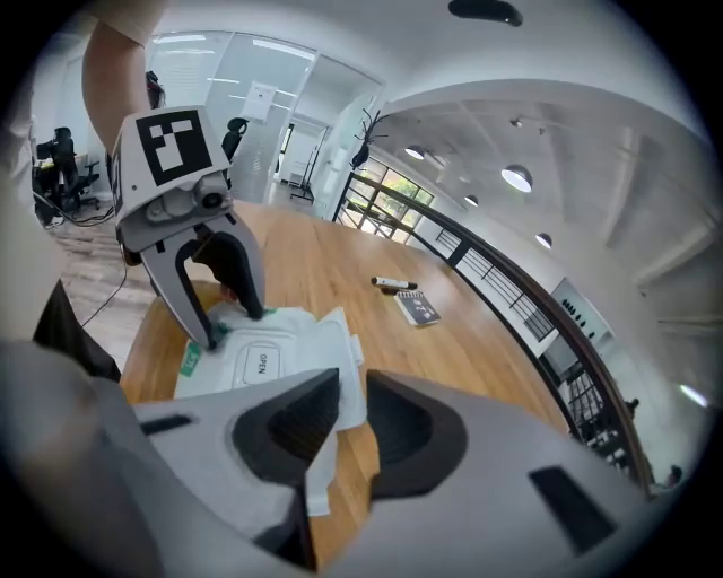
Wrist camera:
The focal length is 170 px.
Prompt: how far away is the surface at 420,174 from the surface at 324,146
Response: ~118.0 inches.

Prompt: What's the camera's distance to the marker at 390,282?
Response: ~15.0 inches.

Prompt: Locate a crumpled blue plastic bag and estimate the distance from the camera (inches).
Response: This photo doesn't show any crumpled blue plastic bag.

